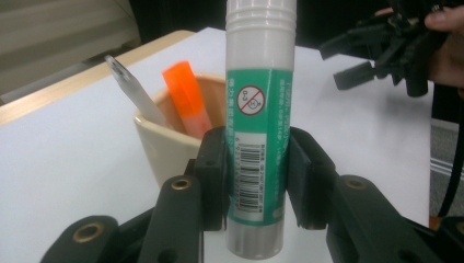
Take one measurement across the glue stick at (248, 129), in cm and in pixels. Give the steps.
Physical span ≈ 2.4 cm
Edge pixels: (225, 129), (289, 130)
Span in pixels = √((289 - 225)² + (130 - 129)²) = 64 px
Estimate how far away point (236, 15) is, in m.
0.083
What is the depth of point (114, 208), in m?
0.233
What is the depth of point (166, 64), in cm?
46.1
